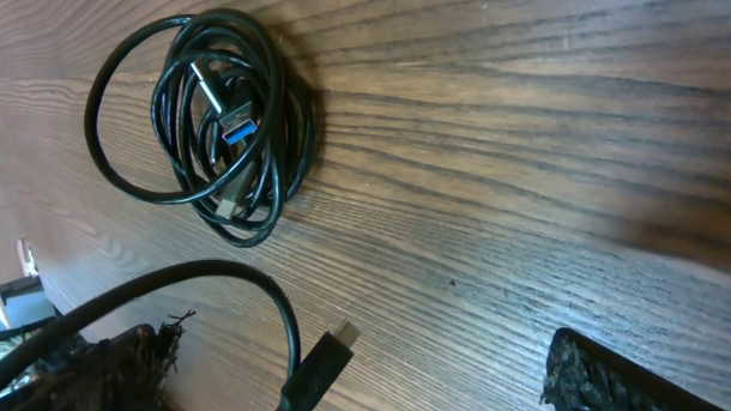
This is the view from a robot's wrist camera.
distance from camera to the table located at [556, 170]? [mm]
117
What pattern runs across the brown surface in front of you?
It has a streaky wood grain pattern with darker lines.
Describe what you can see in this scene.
You are looking down at a brown wooden surface with a coiled black USB cable lying on it. Another black cable with a metal-tipped plug curves in from the lower left. Dark, rough-looking gripper tips show along the bottom edge.
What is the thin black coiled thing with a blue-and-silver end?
It is a bundled USB cable.
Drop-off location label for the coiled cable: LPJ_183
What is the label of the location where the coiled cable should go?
The coiled cable should go to the location labelled LPJ_183.
